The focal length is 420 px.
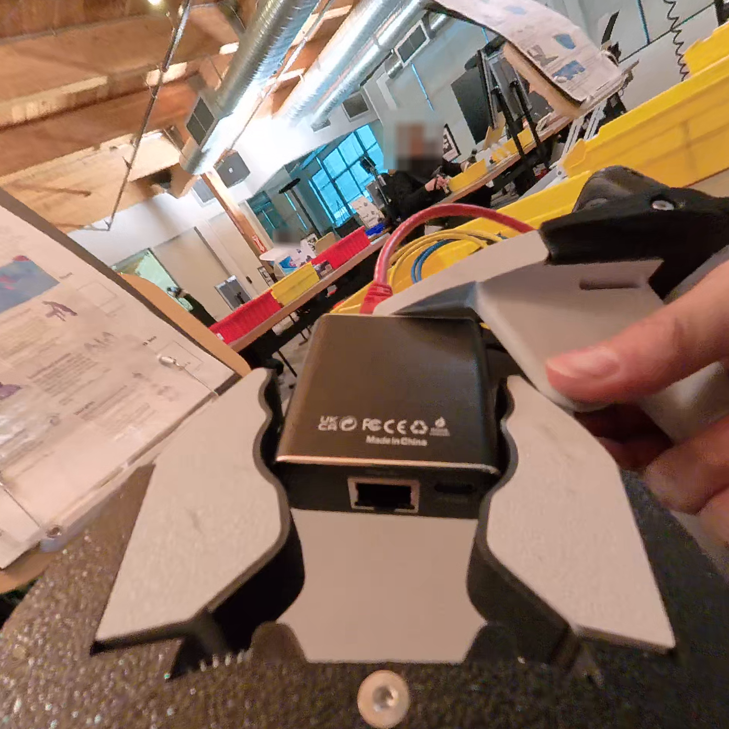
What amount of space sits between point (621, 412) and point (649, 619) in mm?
110

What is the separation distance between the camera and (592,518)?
0.072m

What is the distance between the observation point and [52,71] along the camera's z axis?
399.4cm

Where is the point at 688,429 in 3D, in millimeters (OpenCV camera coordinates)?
(102, 21, 125)

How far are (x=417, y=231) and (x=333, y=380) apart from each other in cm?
351.7

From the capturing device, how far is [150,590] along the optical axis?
6.3cm

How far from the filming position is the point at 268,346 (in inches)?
78.58

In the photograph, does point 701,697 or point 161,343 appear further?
point 161,343

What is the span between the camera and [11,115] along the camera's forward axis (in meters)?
4.598

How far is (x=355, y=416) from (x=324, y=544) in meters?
0.253

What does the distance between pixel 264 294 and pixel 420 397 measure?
2.019 meters

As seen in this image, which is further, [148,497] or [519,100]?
[519,100]

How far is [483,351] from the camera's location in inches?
4.72

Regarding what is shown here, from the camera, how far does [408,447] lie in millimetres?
93

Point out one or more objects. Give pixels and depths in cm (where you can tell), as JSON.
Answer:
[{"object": "red ethernet cord", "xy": [421, 218]}, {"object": "black switch", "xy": [388, 397], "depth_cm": 10.6}]

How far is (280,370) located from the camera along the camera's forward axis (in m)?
2.622

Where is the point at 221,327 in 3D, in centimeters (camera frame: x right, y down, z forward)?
(-65.7, -15.4, 201.6)

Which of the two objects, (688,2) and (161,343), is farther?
(688,2)
